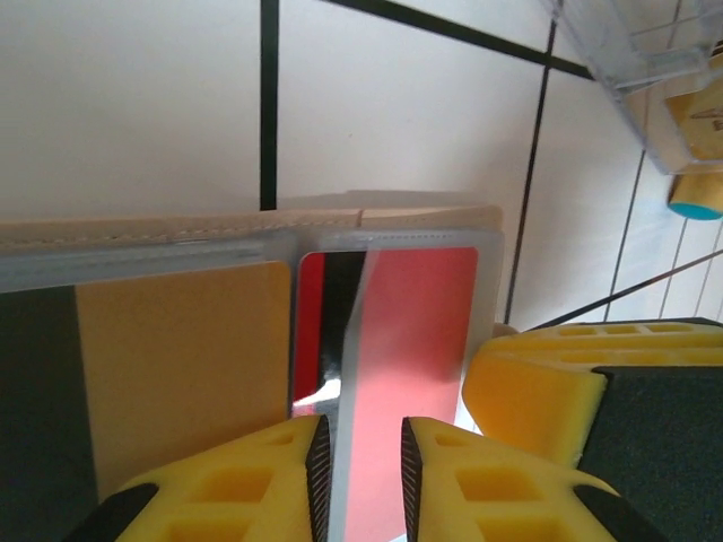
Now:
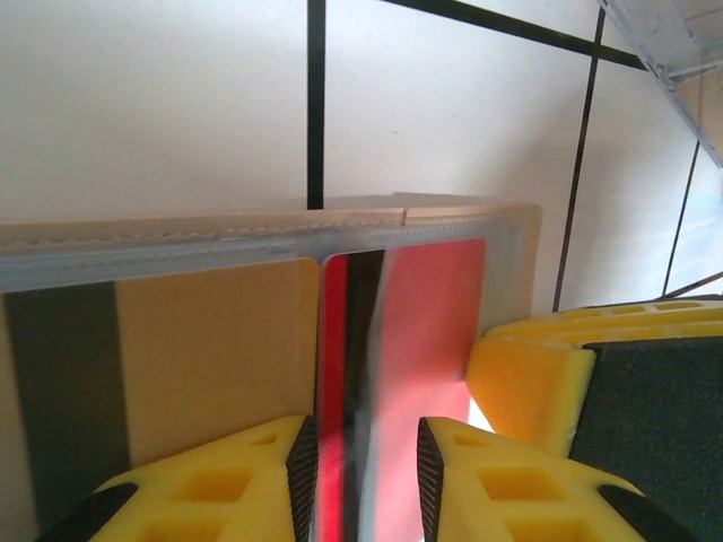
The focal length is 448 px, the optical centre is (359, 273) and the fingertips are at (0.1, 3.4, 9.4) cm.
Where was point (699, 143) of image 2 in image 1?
[645, 152]
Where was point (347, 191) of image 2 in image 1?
[300, 190]
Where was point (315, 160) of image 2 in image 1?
[268, 160]
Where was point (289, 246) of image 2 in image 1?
[257, 249]
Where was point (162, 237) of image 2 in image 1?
[110, 239]
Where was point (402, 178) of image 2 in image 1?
[356, 178]
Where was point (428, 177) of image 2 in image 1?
[383, 178]
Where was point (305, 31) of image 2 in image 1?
[259, 31]
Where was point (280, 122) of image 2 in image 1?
[232, 121]
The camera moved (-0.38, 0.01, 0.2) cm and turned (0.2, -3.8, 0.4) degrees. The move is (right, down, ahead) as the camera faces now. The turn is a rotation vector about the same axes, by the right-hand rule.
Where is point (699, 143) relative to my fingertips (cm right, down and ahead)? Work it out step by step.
Match in image 1: (645, 152)
Lens distortion: small, but the shift is too small to rely on once the turn is undone
Depth ~ 20.1 cm
Right of the camera ~ 15.5 cm
Down from the camera ~ -5.9 cm
Offset = (right, down, depth) - fingertips = (15.5, -5.9, 20.1) - (0.1, 3.4, 9.4) = (15.4, -9.3, 10.7) cm
Between the fingers? no
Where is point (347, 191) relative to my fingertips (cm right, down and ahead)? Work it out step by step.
Match in image 1: (300, 190)
Lens distortion: small
With the camera's turn undone = (300, 190) rotated by (-0.2, 3.8, -0.4) degrees = (329, 192)
Disparity in x = 329 - 347 = -18 px
Pixels from centre = 329 - 359 = -30 px
Depth = (focal length * move right - pixels from centre * move ahead) / disparity = (448 * (-0.38) - (-30) * 0.2) / (-18) = (-170.24 - (-6)) / (-18) = -164.24 / (-18) = 9.1 cm
Right of the camera = (x - centre x) * depth / focal length = (347 - 359) * 9.1 / 448 = -0.2 cm
Down from the camera = (y - centre y) * depth / focal length = (191 - 273) * 9.1 / 448 = -1.7 cm
Offset = (right, down, depth) - fingertips = (-0.2, -1.7, 9.1) - (0.1, 3.4, 9.4) = (-0.3, -5.1, -0.3) cm
Between the fingers? no
